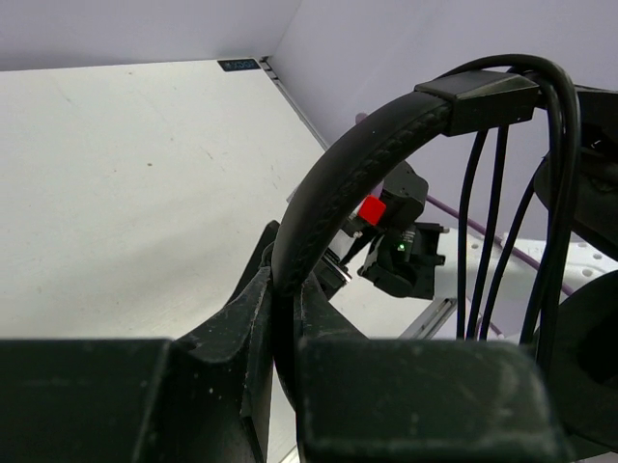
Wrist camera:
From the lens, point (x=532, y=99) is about 10.3cm away.
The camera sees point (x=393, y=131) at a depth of 9.9cm.
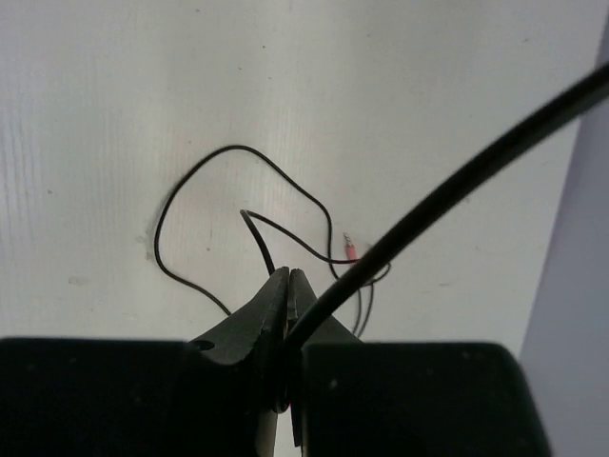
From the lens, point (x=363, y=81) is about 37.1cm away.
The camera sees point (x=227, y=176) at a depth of 32.4cm.
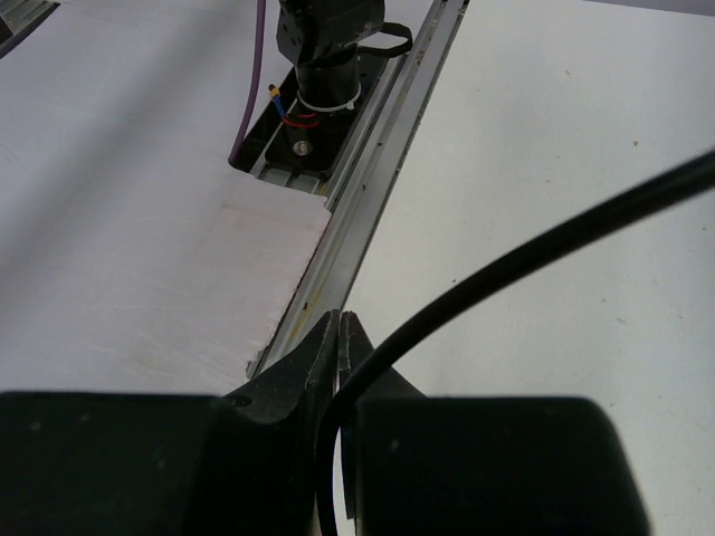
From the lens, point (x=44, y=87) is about 51.2cm away.
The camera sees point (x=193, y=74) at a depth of 51.3cm.
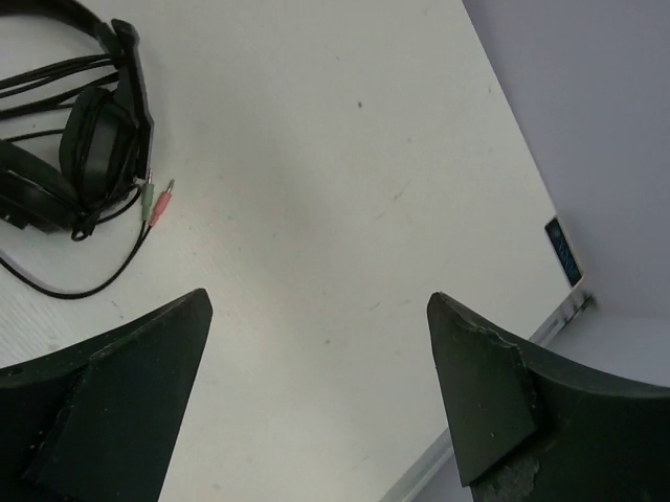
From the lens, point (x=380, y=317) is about 47.2cm away.
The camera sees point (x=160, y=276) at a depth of 37.5cm.
